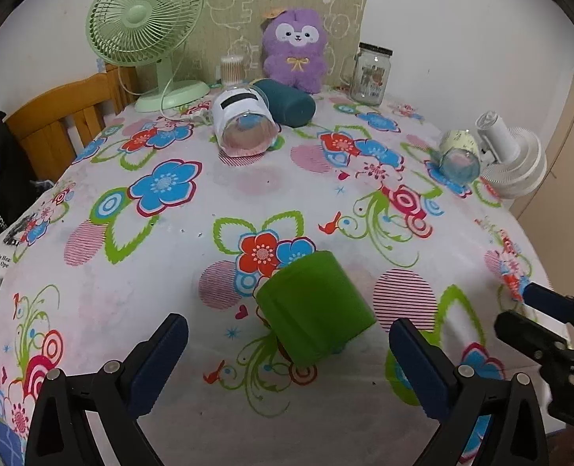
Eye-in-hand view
**depth of the green cup @ (x=315, y=306)**
The green cup @ (x=315, y=306) sits about 11.1cm away.

**depth of point (x=254, y=220)**
Point (x=254, y=220) sits about 20.5cm away.

**depth of the white-labelled cup @ (x=243, y=127)**
The white-labelled cup @ (x=243, y=127) sits about 23.1cm away.

**depth of the teal cup @ (x=288, y=102)**
The teal cup @ (x=288, y=102) sits about 29.8cm away.

**depth of point (x=80, y=252)**
Point (x=80, y=252) sits about 16.8cm away.

**depth of point (x=319, y=382)**
Point (x=319, y=382) sits about 12.3cm away.

**How much distance separates the camera from point (x=384, y=335)?**
I'd estimate 14.4cm.

